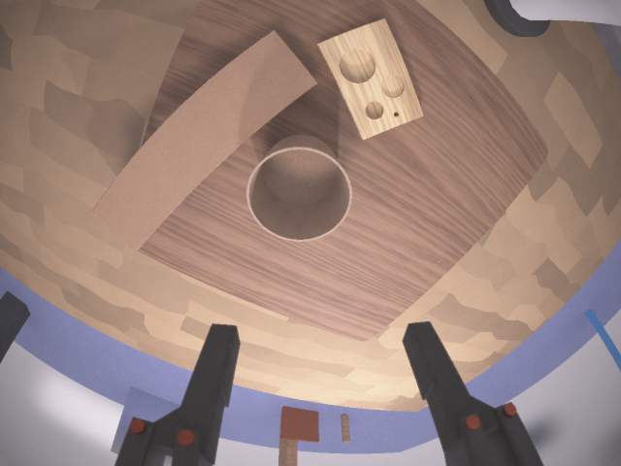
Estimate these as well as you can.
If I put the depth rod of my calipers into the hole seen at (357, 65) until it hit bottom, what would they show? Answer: 10 millimetres
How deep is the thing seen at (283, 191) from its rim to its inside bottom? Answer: 57 millimetres
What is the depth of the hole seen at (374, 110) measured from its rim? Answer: 9 millimetres
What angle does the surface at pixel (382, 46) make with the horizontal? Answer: 0°
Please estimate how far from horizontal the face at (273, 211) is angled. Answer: 85°
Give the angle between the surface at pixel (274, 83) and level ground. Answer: 17°
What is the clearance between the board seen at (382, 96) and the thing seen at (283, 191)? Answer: 30 millimetres
